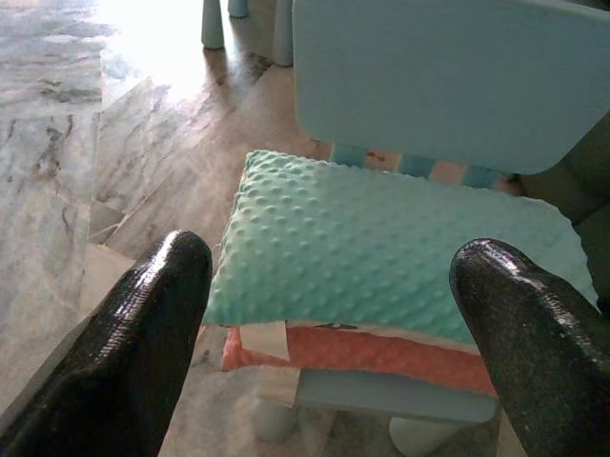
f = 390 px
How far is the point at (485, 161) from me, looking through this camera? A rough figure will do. approx. 502 millimeters
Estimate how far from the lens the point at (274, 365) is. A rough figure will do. approx. 460 millimeters
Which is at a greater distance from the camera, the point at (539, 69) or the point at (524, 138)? the point at (524, 138)
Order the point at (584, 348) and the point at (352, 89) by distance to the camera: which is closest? the point at (584, 348)
